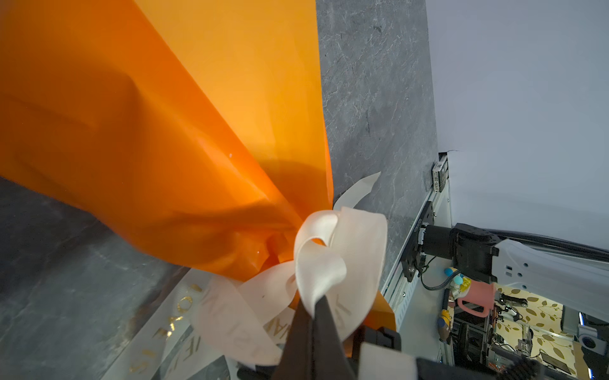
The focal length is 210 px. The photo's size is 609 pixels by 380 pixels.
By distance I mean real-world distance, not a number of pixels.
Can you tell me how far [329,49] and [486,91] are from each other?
0.504m

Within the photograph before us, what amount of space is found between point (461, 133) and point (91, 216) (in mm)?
751

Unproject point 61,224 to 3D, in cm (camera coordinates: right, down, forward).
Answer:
(-11.7, 1.6, 10.1)

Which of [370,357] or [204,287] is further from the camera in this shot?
[204,287]

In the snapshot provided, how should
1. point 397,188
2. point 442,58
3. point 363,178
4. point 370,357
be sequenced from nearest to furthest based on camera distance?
point 370,357
point 363,178
point 397,188
point 442,58

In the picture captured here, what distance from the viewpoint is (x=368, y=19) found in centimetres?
29.5

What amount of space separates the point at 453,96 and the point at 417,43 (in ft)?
0.660

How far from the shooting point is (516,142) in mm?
552

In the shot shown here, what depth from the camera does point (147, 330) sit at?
128 mm

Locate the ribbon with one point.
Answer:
(342, 256)

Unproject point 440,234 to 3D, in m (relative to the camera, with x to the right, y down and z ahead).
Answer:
(0.280, 0.093, 0.452)

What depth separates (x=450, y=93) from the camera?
1.823 ft

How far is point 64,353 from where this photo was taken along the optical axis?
104 mm

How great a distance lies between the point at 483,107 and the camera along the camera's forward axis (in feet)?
1.775

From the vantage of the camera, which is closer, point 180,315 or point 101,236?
point 101,236

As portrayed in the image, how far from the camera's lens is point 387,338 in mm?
148

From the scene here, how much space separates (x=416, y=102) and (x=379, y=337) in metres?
0.440

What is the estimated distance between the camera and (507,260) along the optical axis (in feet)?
1.161
